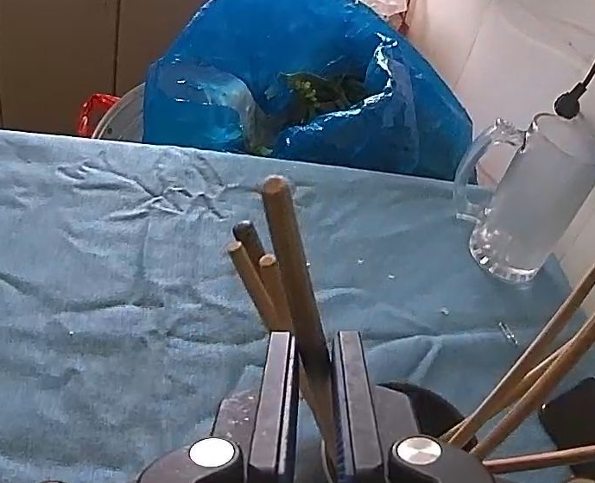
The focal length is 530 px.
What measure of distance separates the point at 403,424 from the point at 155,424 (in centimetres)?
26.6

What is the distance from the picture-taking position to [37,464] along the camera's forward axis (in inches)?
10.82

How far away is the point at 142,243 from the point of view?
42.1cm

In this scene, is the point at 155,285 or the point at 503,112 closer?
the point at 155,285

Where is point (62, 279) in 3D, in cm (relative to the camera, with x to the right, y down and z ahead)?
(-17.8, 3.1, 37.5)

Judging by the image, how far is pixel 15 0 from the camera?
117.0 cm

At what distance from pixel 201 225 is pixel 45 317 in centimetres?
15.7

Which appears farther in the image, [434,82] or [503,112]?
[503,112]

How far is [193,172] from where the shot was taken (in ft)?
1.62

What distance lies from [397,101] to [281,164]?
17.9 cm

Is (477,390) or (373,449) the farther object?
(477,390)

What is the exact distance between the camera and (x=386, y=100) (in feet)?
1.96

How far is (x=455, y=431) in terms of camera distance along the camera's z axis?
0.24m

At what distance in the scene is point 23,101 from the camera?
4.583 ft

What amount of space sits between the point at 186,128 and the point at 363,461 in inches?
25.30

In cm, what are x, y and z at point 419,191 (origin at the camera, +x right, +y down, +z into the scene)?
(13.1, -5.3, 55.9)

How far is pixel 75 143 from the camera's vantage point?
1.586ft
